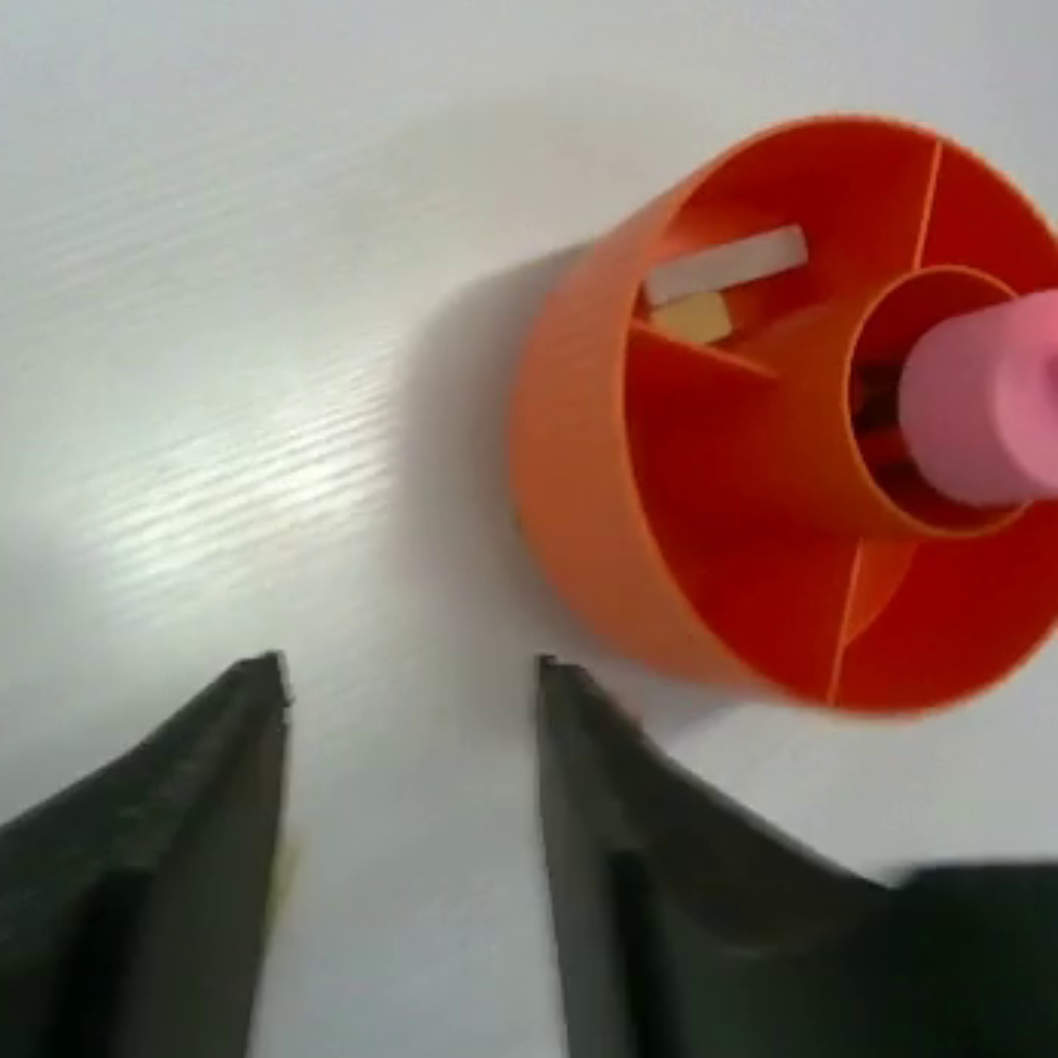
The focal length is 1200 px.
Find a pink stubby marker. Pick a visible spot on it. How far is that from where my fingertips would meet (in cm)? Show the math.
Where the fingertips would meet: pixel (405, 687), depth ≈ 14.9 cm
Pink stubby marker: pixel (1029, 400), depth ≈ 22.9 cm
Forward = object depth - fingertip depth = 22.9 - 14.9 = 8.0 cm
Right of the fingertips ≈ 11.7 cm
Down from the fingertips ≈ -4.5 cm
Distance = √(forward² + right² + down²) = √(8.0² + 11.7² + (-4.5)²) = 14.9 cm
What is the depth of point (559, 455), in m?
0.29
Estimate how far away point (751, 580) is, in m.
0.32
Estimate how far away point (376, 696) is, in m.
0.34
